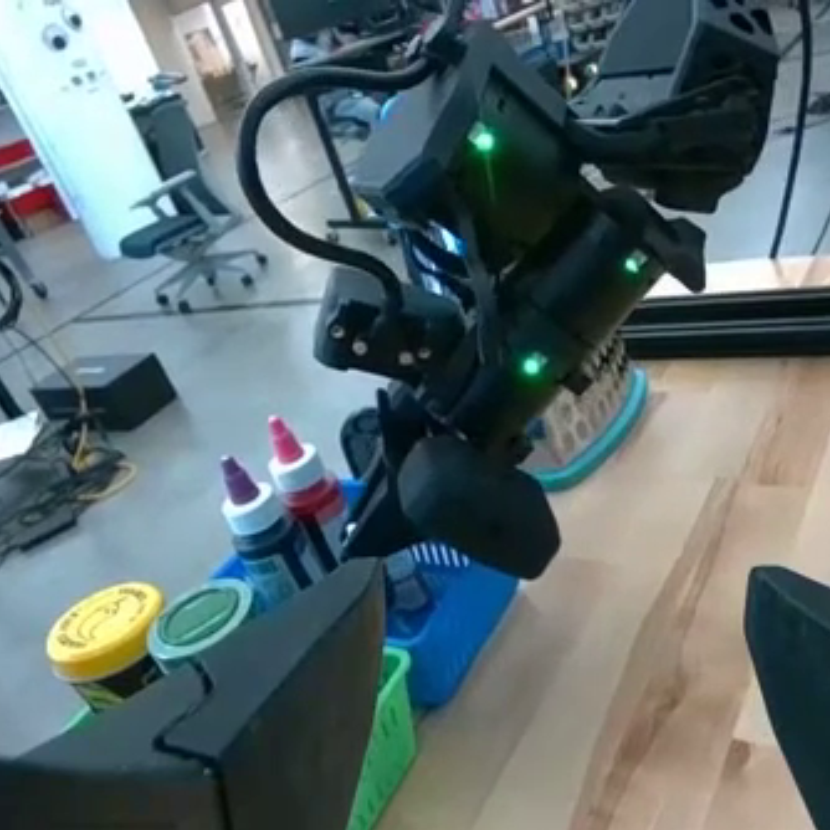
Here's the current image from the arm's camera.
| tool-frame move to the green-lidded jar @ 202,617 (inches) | left: 5.0, then down: 4.4, then forward: 7.0 |
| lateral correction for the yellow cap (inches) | left: 6.8 |
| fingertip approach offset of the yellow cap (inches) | 7.2 |
